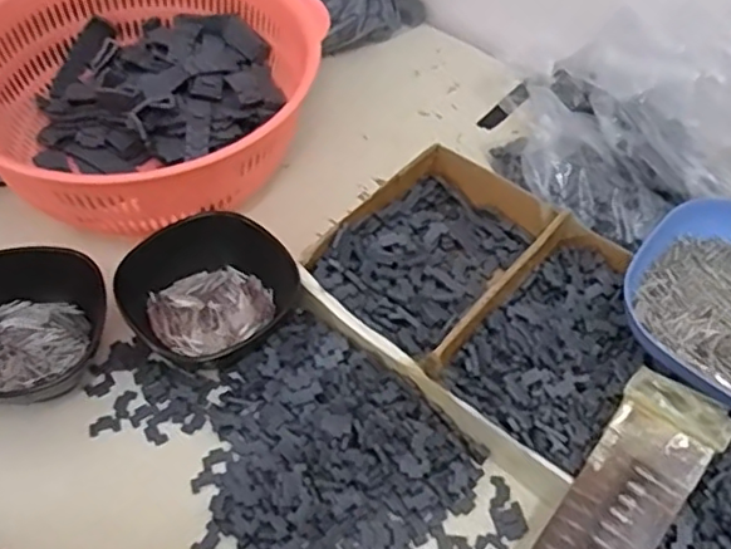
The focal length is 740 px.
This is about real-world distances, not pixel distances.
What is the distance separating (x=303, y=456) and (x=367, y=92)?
0.353 meters

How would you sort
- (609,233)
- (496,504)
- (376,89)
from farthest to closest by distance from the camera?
(376,89) > (609,233) > (496,504)

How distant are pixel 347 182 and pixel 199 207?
138 millimetres

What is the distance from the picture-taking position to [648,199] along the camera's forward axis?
1.828 ft

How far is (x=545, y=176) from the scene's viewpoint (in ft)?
1.810

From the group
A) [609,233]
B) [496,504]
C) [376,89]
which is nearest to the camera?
[496,504]

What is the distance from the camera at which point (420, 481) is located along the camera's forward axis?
1.426 ft

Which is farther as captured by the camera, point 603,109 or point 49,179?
point 603,109

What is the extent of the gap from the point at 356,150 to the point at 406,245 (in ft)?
0.407

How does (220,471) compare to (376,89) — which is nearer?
(220,471)

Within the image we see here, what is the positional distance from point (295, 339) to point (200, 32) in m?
0.284

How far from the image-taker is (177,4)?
2.025ft

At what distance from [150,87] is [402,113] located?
21.5 cm

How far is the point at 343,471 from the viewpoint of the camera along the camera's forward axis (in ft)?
1.422

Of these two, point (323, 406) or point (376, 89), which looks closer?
point (323, 406)

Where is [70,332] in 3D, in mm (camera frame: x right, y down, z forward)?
(-193, 37, 482)

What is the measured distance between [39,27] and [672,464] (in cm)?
54.5

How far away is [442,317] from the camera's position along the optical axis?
0.484 metres

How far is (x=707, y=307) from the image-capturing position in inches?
18.09

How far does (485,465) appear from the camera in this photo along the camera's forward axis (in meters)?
0.451

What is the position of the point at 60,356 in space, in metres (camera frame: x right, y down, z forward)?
(-0.194, 0.051, 0.468)

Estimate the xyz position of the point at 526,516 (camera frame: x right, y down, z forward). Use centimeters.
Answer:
(9.3, 14.0, 43.7)

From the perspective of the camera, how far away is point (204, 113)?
1.890ft
